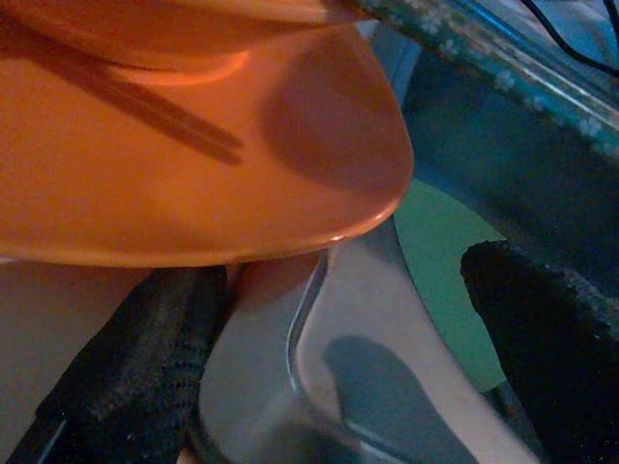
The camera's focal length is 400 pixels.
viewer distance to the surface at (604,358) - 6 centimeters
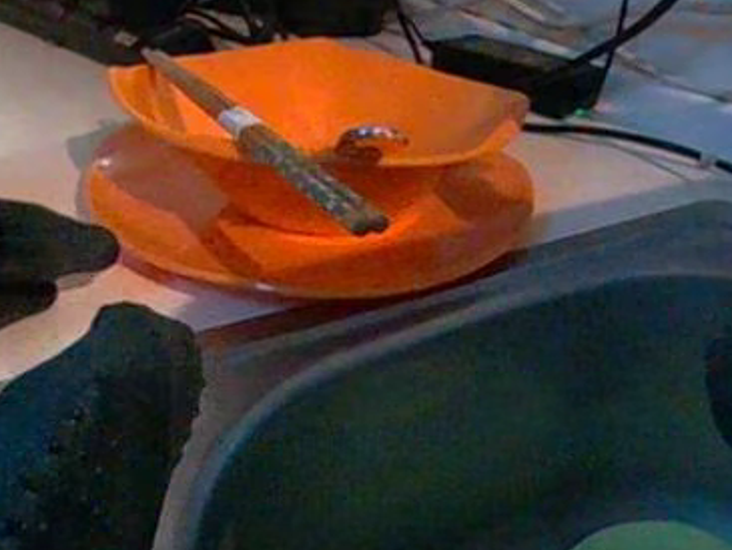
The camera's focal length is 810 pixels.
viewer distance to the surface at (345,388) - 31 centimeters
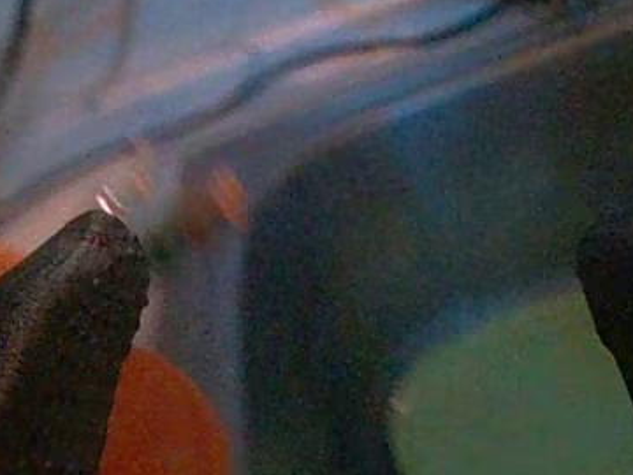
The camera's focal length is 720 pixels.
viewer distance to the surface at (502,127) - 41 centimeters
